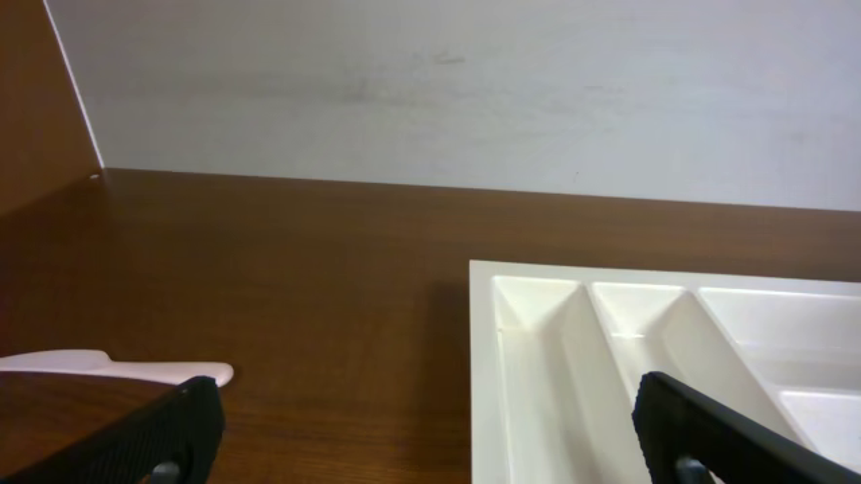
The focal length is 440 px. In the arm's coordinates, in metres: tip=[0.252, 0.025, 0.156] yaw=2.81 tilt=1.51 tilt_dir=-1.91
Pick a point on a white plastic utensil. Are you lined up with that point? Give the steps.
White plastic utensil: pixel (76, 362)
Where the gripper would land if lowered straight down: below the picture
Gap right in the picture ≈ -0.259 m
Gap up in the picture ≈ 0.168 m
Picture right, in the arm's axes = (cos(yaw), sin(yaw)) = (cos(2.81), sin(2.81)) = (-0.946, 0.326)
Picture up, in the arm's axes = (-sin(yaw), cos(yaw)) = (-0.326, -0.946)
Move = gap right * picture right + gap up * picture up = -0.259 * (-0.946, 0.326) + 0.168 * (-0.326, -0.946) = (0.190, -0.243) m
Goal = tip + move = (0.252, 0.025) + (0.190, -0.243) = (0.442, -0.218) m
Distance to move = sqrt(0.190^2 + (-0.243)^2) = 0.308 m
Lined up (within 0.02 m)? 0.308 >= 0.02, so no
